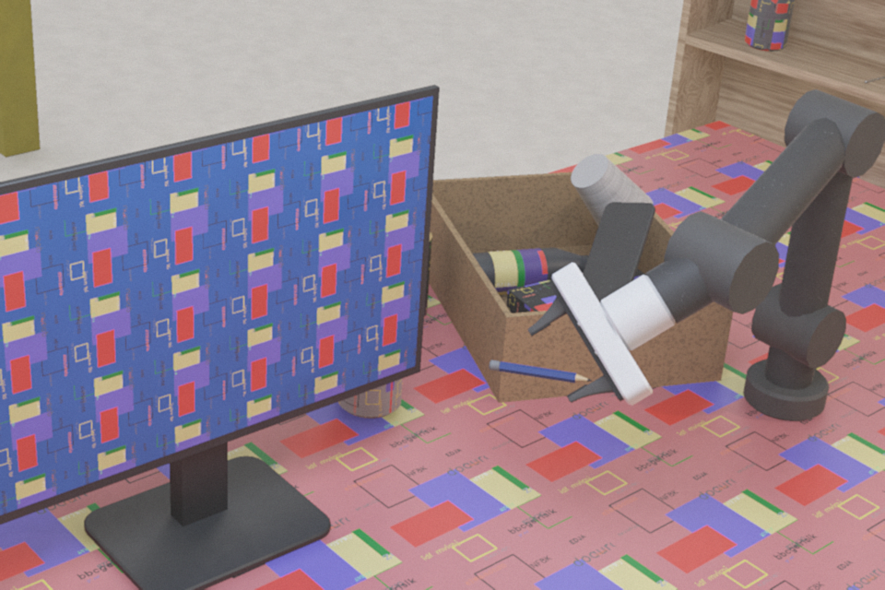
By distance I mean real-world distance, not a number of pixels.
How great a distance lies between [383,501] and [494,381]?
0.268m

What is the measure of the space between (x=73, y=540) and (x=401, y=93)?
57.1 cm

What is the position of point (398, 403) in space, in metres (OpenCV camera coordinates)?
(-0.052, 0.130, 1.817)

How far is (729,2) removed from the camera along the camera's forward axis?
2946 mm

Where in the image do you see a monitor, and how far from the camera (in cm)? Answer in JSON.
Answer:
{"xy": [207, 324], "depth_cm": 147.8}

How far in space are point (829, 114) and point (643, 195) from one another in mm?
421

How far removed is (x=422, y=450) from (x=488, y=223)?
0.527 meters

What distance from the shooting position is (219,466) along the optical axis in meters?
1.581

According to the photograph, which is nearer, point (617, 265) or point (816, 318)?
point (816, 318)

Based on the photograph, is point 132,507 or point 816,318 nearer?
point 132,507

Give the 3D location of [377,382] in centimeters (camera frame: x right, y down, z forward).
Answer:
(-7.2, 9.6, 167.0)

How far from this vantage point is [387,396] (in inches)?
70.60

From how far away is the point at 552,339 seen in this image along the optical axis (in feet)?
6.016

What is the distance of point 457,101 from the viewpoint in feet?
16.845

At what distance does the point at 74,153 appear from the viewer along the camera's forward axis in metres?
4.544

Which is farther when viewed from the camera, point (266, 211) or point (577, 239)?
point (577, 239)

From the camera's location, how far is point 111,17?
18.598ft

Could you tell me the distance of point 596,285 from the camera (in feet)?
6.362
